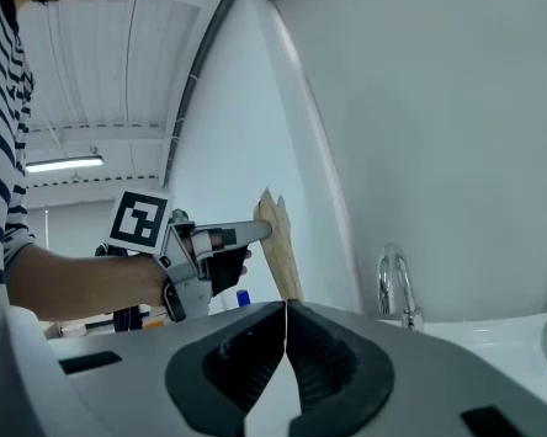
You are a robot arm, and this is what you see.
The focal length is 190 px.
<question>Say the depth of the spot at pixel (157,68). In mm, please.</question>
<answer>1351 mm</answer>
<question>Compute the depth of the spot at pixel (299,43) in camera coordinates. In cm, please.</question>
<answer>65.4 cm</answer>
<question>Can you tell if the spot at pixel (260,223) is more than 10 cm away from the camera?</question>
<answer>yes</answer>
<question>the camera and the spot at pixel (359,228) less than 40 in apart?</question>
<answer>yes</answer>
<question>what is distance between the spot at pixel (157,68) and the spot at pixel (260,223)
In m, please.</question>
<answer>2.157 m</answer>
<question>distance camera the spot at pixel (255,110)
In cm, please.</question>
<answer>70.5 cm</answer>
